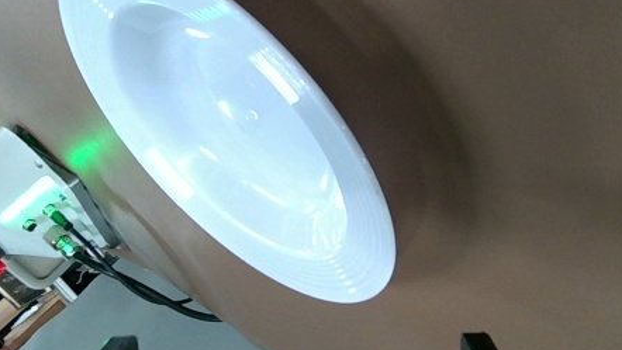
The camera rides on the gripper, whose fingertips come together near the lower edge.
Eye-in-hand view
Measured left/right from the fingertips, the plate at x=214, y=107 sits 0.06 m to the left.
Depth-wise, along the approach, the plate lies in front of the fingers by 0.16 m.
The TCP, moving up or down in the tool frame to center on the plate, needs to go 0.06 m up.
